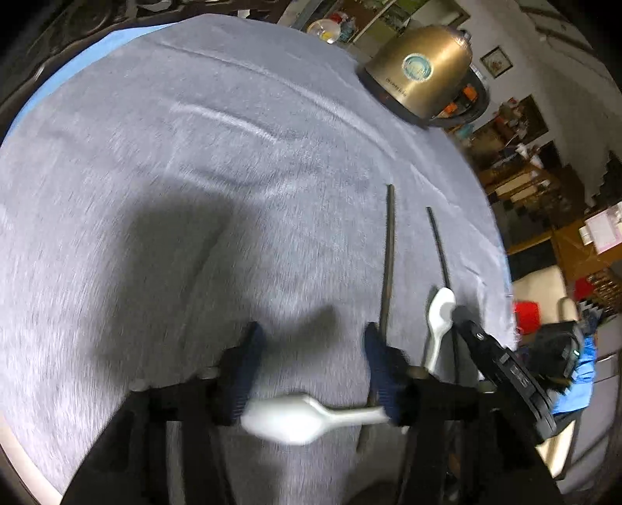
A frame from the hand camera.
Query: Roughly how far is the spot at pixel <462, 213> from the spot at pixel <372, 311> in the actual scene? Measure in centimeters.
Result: 28.5 cm
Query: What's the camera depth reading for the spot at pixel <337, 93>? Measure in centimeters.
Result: 25.1 cm
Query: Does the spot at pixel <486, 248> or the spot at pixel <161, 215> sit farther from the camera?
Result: the spot at pixel <486, 248>
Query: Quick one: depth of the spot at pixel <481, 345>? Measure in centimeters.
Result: 16.0 cm
